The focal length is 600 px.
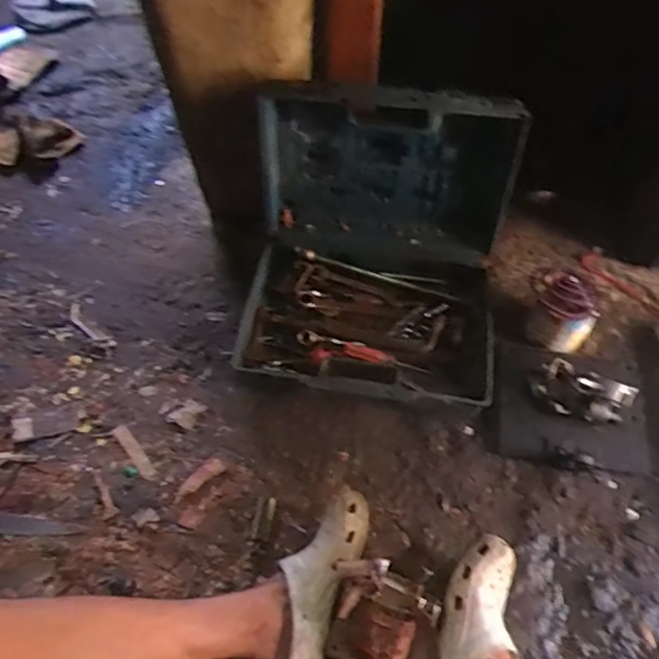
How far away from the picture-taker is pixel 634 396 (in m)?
0.940

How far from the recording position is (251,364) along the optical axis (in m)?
1.019

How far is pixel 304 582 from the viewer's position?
77.2 centimetres

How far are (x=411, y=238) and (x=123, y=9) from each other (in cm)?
161.2

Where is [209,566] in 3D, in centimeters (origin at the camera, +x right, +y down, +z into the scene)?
(-17.3, 34.0, 86.7)

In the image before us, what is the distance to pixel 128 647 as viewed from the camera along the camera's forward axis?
0.618m

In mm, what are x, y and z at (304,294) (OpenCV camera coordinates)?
(-45, -62, 1083)

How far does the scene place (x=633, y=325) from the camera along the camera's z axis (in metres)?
1.113

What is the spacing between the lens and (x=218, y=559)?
0.873 meters

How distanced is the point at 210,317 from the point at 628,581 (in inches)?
31.32

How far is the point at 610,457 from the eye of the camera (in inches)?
38.63

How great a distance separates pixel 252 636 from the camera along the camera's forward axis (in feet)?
2.392

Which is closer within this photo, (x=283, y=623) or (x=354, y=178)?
(x=283, y=623)

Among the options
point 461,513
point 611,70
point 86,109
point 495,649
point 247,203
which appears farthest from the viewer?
point 86,109

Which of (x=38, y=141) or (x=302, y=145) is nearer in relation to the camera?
(x=302, y=145)

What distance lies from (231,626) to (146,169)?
39.83 inches

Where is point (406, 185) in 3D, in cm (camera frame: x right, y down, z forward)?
(13.4, -25.3, 105.6)

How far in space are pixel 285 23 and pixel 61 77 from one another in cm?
96.8

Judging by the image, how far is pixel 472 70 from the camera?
1365 millimetres

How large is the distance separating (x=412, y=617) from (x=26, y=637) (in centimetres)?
41.0

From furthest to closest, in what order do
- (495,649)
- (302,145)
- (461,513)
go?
(302,145) → (461,513) → (495,649)

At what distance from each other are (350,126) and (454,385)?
0.473 meters

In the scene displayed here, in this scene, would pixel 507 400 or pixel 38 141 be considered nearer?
pixel 507 400
